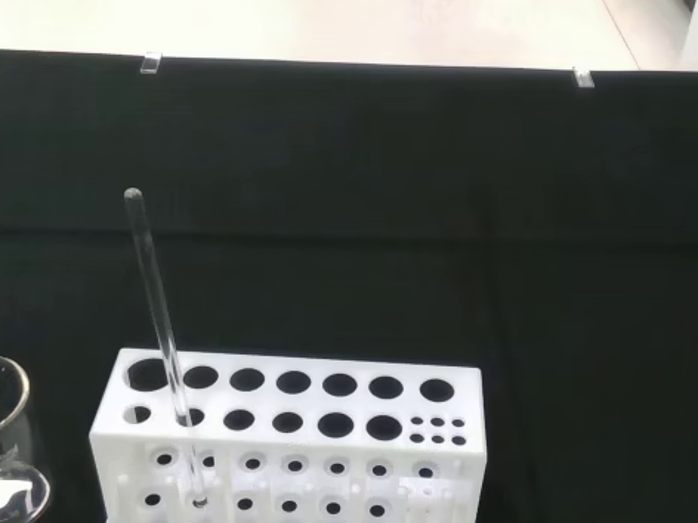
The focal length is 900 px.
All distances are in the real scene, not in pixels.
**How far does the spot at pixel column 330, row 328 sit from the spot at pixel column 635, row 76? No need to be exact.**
Close to 57 cm.

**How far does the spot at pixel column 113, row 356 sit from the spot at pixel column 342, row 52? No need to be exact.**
Close to 195 cm.

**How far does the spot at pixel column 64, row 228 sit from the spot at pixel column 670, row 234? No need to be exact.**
Close to 55 cm.

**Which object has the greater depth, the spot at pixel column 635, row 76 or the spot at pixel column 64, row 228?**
It's the spot at pixel column 635, row 76.

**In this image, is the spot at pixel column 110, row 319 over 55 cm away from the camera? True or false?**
true

